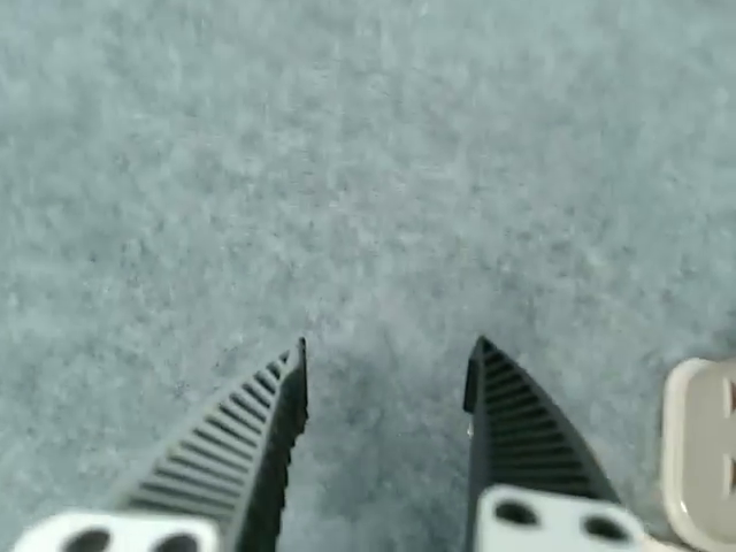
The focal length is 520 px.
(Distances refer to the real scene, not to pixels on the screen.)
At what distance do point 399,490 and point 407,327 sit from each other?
1.99 inches

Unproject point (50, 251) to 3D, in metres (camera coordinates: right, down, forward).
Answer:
(-0.093, -0.005, 0.157)

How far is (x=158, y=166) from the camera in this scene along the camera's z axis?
0.17 metres

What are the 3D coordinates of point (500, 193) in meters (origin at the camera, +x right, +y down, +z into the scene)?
(0.050, -0.027, 0.187)

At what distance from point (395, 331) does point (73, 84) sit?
0.13 meters

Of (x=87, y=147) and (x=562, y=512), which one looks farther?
(x=87, y=147)

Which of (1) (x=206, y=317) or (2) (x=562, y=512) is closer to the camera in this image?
(2) (x=562, y=512)

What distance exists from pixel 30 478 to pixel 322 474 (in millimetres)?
82

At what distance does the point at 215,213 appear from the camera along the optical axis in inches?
6.62

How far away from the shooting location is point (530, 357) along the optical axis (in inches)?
7.01

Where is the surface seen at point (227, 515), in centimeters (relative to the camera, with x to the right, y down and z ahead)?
(-2.0, 3.6, 7.7)

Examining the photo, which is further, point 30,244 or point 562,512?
point 30,244

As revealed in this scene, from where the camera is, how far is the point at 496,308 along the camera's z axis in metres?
0.18

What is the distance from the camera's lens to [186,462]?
0.09 meters

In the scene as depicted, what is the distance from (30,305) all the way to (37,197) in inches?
1.29

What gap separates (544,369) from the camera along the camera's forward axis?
7.01 inches

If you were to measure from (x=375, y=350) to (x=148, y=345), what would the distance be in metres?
0.07

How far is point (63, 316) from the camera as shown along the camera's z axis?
0.15 metres

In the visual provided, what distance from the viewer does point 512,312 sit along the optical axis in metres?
0.18

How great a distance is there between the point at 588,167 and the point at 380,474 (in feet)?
0.43

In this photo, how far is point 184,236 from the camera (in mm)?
165
